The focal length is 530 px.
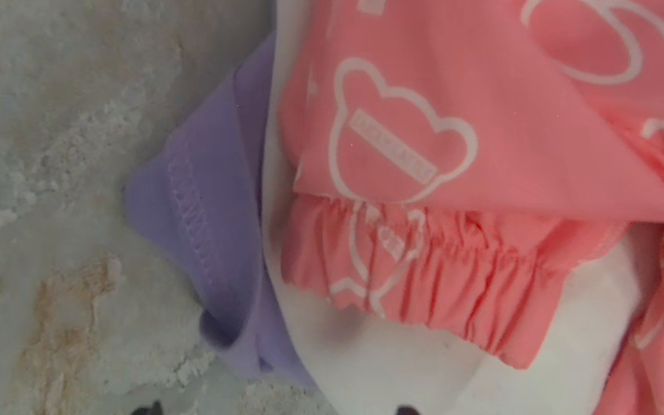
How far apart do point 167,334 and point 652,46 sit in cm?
13.2

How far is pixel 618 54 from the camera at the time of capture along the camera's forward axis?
11.1 centimetres

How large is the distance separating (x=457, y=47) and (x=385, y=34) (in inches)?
0.58

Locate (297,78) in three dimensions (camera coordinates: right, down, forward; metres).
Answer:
(-0.009, -0.030, 0.126)

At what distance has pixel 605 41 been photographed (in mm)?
111

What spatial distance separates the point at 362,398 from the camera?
152 mm

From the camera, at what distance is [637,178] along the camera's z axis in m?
0.12

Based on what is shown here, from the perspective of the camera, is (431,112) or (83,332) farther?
(83,332)

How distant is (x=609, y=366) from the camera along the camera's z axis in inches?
7.54

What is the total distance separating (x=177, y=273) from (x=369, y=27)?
0.274 ft

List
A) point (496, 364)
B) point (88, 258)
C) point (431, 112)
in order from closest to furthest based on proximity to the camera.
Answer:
point (431, 112)
point (88, 258)
point (496, 364)

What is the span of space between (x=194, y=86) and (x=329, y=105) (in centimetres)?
5.4

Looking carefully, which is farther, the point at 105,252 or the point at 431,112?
the point at 105,252

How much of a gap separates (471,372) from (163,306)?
9.1 centimetres

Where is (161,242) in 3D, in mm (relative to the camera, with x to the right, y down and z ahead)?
(-46, 8, 138)

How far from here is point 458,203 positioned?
119 mm

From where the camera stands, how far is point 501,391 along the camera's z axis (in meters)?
0.17

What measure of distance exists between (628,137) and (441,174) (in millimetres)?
40

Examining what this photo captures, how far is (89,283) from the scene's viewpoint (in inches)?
5.27

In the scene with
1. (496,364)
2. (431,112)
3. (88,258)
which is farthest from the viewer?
(496,364)

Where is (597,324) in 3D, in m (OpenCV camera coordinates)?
(0.078, 0.031, 0.174)

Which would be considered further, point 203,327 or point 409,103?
point 203,327

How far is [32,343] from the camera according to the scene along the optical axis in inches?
5.01
